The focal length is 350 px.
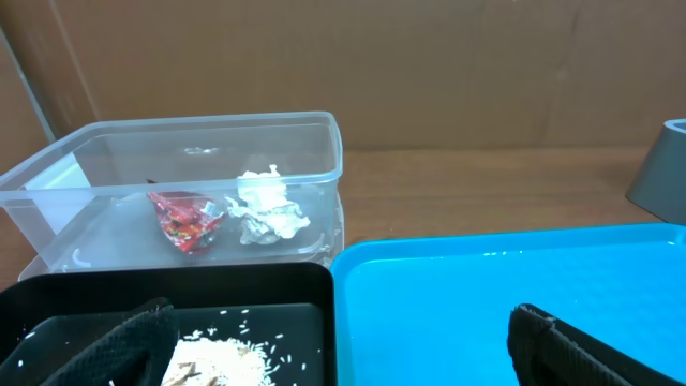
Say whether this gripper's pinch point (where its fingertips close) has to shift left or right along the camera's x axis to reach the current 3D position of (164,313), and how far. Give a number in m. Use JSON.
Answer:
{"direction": "left", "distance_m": 0.046}

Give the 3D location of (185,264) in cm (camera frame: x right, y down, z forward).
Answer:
(-16.2, 7.2, 35.5)

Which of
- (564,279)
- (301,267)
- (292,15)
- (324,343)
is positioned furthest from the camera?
(292,15)

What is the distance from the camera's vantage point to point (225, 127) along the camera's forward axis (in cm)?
45.2

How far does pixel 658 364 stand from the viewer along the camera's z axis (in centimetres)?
25.8

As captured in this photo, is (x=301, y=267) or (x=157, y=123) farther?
(x=157, y=123)

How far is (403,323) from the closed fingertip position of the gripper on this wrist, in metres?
0.22

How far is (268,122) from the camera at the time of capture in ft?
1.48

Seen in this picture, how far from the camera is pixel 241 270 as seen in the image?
299 millimetres

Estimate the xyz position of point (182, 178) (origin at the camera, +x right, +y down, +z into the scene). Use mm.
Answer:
(-226, -22, 486)

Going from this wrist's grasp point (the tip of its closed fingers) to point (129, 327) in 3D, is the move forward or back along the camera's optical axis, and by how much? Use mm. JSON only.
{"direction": "back", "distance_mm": 20}

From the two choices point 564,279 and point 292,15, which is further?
point 292,15

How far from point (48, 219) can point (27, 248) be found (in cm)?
13.6

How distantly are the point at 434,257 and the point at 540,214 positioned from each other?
171mm

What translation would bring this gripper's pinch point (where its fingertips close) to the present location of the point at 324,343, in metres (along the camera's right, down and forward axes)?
(-0.015, 0.085, 0.181)

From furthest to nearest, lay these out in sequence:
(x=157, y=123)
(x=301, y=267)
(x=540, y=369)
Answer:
(x=157, y=123)
(x=301, y=267)
(x=540, y=369)

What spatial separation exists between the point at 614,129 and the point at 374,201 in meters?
0.47

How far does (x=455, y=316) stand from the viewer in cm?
29.9

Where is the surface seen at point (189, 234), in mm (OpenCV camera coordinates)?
(-150, 39, 336)

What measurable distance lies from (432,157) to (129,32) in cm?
51.3

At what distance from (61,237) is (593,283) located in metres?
0.51

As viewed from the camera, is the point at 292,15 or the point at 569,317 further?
the point at 292,15

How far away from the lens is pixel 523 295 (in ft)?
1.04

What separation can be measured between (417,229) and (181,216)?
25.5cm

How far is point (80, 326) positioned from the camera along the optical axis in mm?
295

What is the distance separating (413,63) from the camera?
54.8 centimetres

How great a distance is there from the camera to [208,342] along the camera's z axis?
0.28 metres
